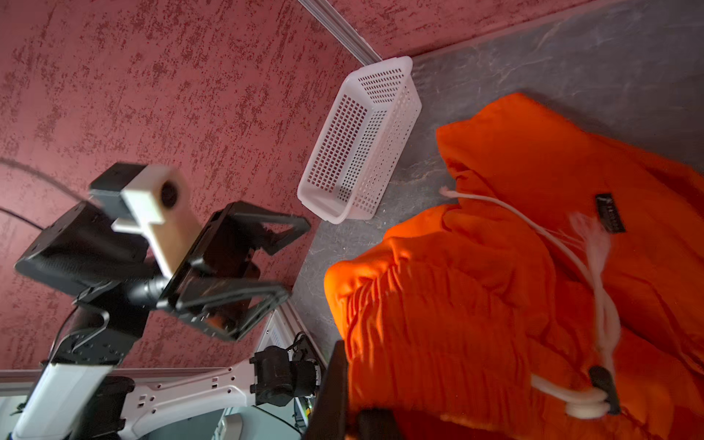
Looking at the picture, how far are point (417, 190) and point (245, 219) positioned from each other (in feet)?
1.177

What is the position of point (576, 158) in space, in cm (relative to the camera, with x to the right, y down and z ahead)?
(26.8, -6.0, 28.9)

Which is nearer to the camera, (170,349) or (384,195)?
(384,195)

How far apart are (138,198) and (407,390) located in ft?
0.626

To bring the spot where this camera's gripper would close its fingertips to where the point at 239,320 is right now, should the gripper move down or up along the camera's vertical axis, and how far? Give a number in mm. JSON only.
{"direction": "down", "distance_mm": 35}

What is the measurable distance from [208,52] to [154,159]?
0.260 meters

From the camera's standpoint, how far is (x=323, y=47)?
27.29 inches

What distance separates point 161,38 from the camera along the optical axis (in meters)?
0.517

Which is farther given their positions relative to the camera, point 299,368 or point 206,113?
point 206,113

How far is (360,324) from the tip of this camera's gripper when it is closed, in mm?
21

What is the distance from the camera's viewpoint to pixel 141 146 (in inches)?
21.39

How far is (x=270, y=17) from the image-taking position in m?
0.609

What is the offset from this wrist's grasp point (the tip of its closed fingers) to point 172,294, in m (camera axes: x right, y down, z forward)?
(-0.139, 0.010, 0.103)

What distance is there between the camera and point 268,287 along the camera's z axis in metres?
0.186

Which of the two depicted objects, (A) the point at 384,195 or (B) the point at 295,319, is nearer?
(A) the point at 384,195

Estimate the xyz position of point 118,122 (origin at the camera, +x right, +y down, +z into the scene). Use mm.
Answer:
(-479, -178, 515)

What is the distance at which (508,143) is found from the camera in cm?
35.5

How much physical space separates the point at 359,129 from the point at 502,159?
434mm

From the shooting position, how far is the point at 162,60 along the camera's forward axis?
52.5cm

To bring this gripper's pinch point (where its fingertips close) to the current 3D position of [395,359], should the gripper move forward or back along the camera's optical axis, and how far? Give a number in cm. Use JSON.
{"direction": "back", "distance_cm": 2.3}

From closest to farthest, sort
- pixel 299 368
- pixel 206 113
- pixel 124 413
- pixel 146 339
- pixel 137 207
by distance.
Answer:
pixel 137 207
pixel 124 413
pixel 299 368
pixel 206 113
pixel 146 339

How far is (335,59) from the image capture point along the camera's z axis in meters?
0.717

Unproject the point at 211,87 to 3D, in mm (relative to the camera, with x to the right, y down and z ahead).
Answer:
(-323, -279, 581)

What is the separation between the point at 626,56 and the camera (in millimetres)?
311

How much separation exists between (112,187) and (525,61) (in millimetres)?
562

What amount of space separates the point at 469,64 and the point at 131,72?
69.1 cm

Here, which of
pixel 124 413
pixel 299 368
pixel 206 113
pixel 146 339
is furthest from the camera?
pixel 146 339
